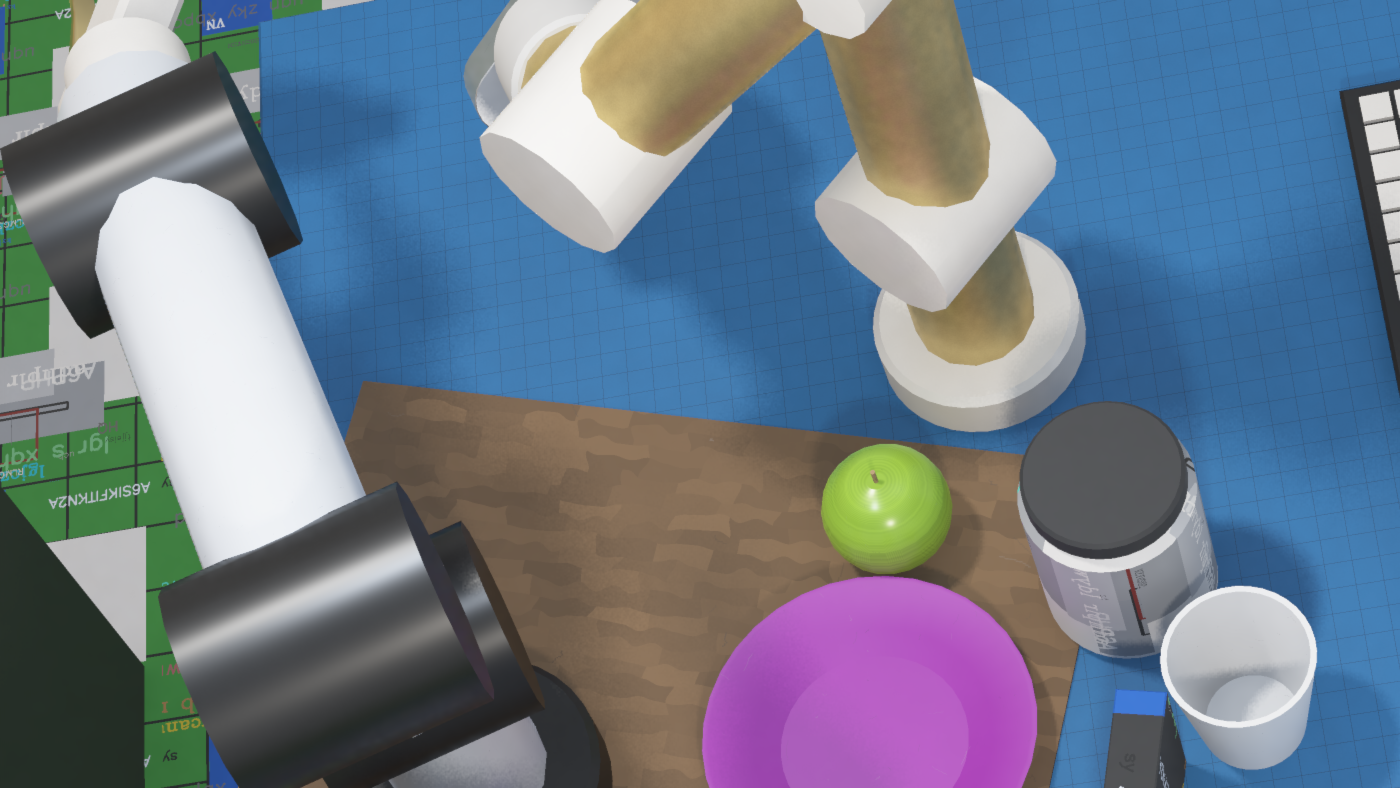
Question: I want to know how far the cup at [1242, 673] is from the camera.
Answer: approximately 200 cm

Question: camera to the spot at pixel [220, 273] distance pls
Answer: approximately 176 cm

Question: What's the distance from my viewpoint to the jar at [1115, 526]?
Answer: approximately 192 cm

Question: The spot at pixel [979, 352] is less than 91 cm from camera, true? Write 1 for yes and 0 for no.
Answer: 0

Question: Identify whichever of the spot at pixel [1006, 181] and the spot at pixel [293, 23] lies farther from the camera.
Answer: the spot at pixel [293, 23]

